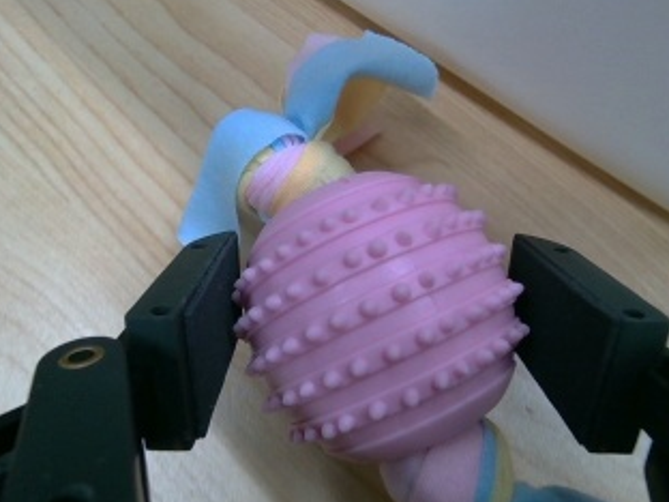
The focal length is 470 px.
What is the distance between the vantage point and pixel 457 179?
14.1 cm

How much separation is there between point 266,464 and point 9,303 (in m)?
0.08

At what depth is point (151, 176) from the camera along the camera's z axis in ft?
0.46

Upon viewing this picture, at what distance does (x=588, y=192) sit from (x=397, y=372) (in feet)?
0.34

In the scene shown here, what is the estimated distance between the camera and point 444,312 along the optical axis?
0.07m

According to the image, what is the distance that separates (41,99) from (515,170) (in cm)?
15.1

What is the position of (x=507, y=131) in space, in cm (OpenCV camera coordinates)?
(5.4, -3.7, 14.6)

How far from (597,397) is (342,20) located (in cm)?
14.0

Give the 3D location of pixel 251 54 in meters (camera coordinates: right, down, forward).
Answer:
(-0.028, -0.066, 0.155)

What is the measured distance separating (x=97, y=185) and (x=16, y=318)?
0.04 metres

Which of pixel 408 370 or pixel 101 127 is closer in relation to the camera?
pixel 408 370

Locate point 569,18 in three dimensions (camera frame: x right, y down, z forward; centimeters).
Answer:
(5.5, -5.4, 10.8)

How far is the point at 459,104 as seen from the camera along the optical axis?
0.15m

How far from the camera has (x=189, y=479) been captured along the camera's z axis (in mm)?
113

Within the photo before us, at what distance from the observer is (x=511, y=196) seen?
0.14m

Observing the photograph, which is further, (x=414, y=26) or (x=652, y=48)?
(x=414, y=26)

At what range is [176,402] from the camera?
7.2 centimetres

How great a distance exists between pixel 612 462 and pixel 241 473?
9.2cm

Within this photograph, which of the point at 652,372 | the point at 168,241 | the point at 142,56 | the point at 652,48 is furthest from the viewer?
the point at 142,56

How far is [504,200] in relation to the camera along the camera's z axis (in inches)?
5.45

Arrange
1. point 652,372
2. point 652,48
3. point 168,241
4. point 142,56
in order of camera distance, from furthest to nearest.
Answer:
point 142,56 > point 168,241 > point 652,48 > point 652,372

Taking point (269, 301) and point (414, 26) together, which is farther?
point (414, 26)

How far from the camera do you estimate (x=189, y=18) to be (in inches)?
6.30
